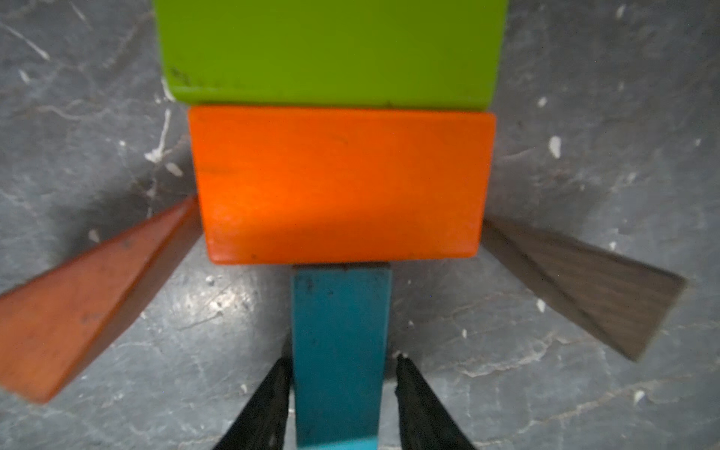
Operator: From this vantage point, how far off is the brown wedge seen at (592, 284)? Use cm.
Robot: 6.4
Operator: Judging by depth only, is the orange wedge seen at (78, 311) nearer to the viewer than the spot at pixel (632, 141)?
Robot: yes
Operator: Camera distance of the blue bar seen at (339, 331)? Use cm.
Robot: 7.4
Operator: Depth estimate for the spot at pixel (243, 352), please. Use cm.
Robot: 9.1
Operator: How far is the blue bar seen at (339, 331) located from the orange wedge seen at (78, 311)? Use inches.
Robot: 2.4
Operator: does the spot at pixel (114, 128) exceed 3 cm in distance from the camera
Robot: yes
